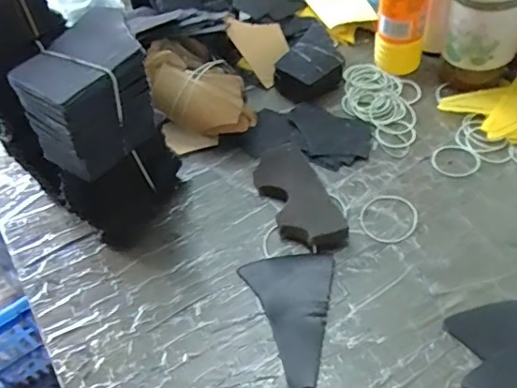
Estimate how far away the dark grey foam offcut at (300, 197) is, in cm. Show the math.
Opposite edges: (266, 151), (330, 249)
True size ~ 11.7 cm
Apparent size = sqrt((330 - 266)**2 + (249 - 151)**2) = 117 px
Focal length ~ 530 px
Distance from the camera = focal length * true size / apparent size = 530 * 11.7 / 117 = 53.0 cm
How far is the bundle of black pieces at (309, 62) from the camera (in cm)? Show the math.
Opposite edges: (332, 40), (279, 93)
True size ~ 9.0 cm
Apparent size = sqrt((332 - 279)**2 + (93 - 40)**2) = 75 px
Distance from the camera = focal length * true size / apparent size = 530 * 9.0 / 75 = 63.6 cm
